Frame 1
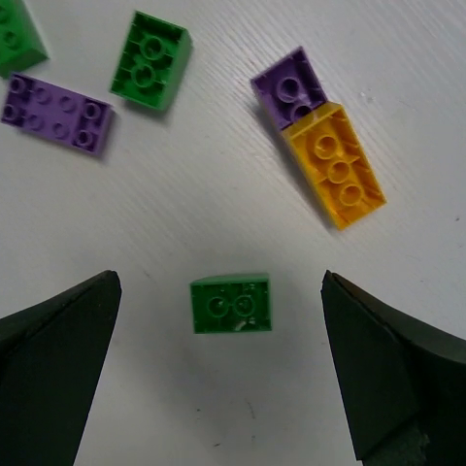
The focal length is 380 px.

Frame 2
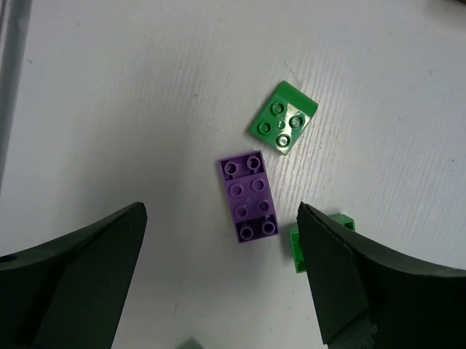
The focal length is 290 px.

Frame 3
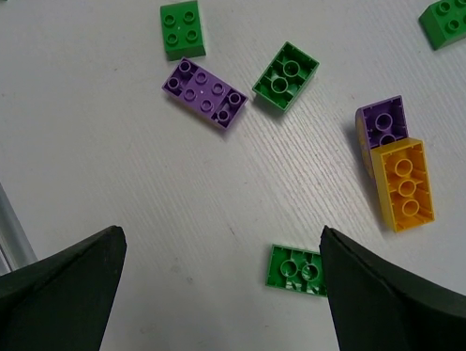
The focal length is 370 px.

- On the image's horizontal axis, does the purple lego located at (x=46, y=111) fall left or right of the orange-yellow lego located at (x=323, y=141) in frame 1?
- Left.
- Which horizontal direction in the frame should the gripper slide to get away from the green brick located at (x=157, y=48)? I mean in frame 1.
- Right.
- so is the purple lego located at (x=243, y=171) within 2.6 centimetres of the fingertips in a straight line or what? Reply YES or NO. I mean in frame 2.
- NO.
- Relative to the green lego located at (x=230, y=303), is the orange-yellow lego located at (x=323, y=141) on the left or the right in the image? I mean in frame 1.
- Right.
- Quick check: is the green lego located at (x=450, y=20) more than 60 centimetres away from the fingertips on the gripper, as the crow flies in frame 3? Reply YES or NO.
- NO.
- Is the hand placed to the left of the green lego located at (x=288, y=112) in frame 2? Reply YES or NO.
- YES.
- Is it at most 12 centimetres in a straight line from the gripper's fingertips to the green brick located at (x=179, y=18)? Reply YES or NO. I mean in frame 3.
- NO.
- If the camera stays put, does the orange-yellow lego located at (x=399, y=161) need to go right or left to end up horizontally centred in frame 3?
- Left.
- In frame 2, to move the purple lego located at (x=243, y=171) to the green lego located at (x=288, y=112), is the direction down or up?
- Up.
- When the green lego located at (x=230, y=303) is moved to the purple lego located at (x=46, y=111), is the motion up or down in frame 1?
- Up.
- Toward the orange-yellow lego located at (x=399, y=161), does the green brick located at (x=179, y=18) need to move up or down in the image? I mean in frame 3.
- Down.
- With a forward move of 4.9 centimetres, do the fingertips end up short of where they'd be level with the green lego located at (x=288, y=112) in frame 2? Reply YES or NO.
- YES.
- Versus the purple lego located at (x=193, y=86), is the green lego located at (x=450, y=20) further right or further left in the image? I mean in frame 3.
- Right.
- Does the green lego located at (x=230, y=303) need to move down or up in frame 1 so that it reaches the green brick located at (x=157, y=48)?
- Up.
